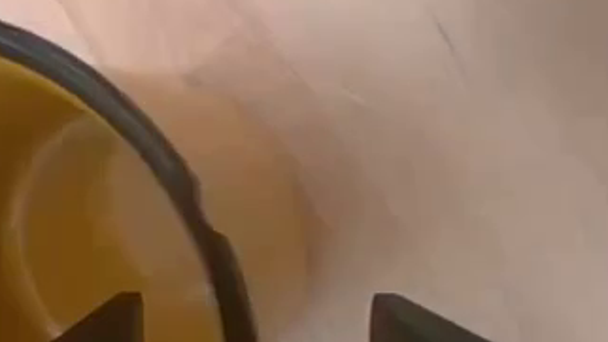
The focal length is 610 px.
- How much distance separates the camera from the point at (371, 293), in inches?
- 7 in.
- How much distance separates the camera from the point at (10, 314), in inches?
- 7 in.
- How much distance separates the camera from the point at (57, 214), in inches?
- 7 in.
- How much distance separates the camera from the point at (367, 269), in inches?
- 7 in.
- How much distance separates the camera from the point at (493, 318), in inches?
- 6 in.
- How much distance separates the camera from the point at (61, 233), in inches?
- 7 in.
